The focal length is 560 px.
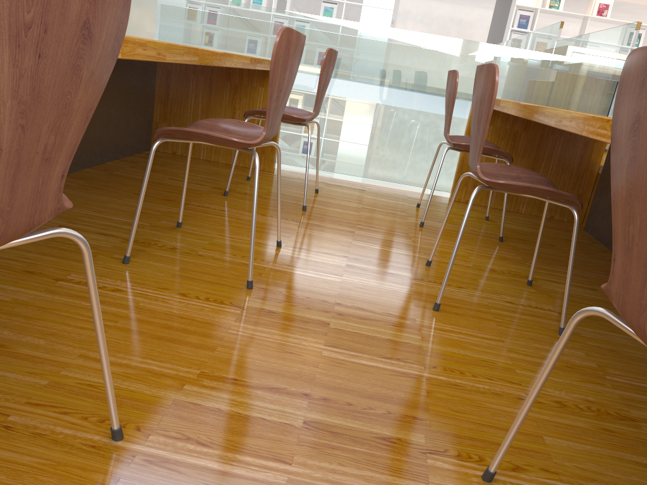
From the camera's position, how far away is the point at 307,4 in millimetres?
10610

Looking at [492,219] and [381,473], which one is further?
[492,219]

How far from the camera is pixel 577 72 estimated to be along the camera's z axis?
12.5ft

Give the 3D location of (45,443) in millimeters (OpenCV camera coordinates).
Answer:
(-424, 307, 855)

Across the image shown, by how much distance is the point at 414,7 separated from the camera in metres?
12.2

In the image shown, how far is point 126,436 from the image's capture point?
90 cm

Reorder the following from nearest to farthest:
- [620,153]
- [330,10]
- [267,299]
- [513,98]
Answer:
[620,153] < [267,299] < [513,98] < [330,10]

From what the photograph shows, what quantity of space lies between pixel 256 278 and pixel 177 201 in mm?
813

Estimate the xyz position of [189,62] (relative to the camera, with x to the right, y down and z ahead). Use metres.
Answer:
(-0.38, -0.51, 1.60)

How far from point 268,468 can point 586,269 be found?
6.08 feet

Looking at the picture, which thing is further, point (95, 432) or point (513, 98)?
point (513, 98)

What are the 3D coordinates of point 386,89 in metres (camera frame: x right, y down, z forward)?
(0.36, -0.86, 3.16)

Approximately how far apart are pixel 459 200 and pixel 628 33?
1284 millimetres

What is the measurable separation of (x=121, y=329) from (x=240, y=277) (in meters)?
0.45

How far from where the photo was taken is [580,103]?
313 centimetres

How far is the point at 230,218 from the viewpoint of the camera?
7.12ft

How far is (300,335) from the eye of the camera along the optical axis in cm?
133

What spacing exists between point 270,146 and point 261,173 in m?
0.16

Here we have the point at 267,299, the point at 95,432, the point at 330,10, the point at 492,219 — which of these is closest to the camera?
the point at 95,432

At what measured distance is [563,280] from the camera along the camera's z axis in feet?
6.91

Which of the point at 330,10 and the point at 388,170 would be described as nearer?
the point at 388,170

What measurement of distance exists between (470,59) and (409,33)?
4729mm

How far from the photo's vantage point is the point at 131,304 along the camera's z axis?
1346 millimetres
